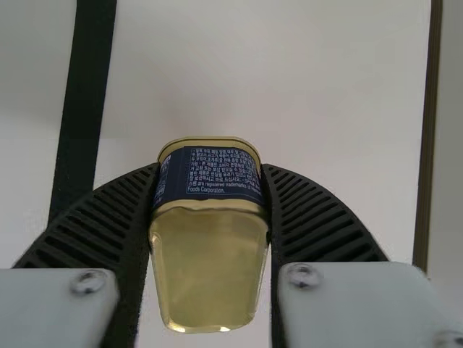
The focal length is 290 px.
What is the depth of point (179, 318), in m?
0.111
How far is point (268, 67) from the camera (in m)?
0.230
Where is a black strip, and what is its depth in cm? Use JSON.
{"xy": [81, 109], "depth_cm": 19.0}
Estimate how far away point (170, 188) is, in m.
0.101
